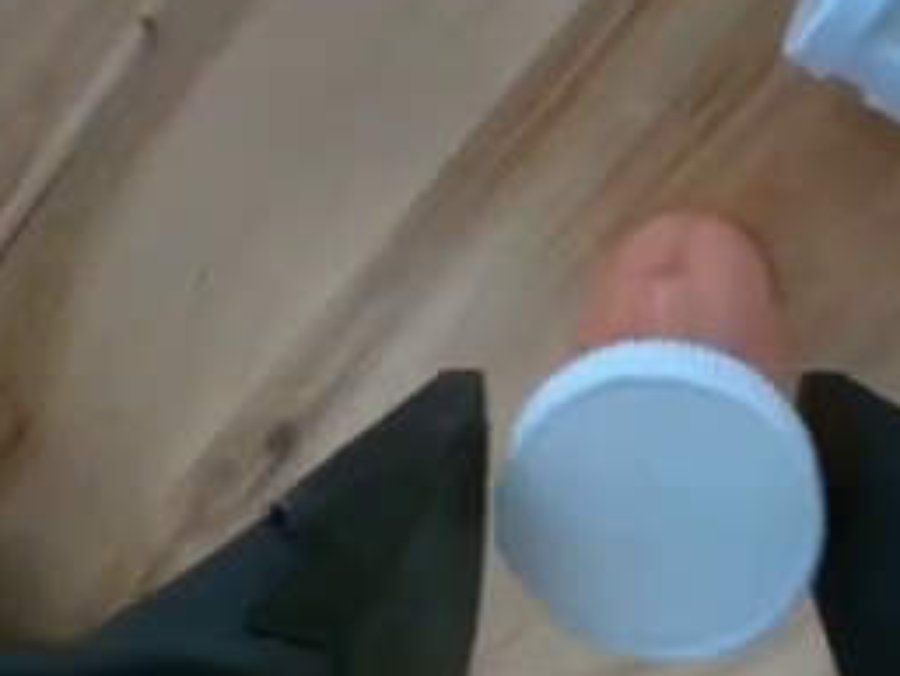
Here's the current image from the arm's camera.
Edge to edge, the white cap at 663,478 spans 0.024 meters.
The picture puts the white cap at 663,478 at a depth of 0.086 meters.
